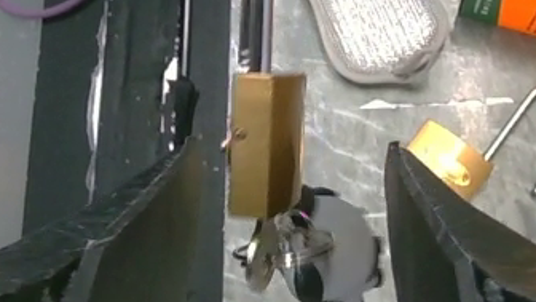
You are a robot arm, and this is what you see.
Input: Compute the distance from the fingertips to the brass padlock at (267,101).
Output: 1.5 inches
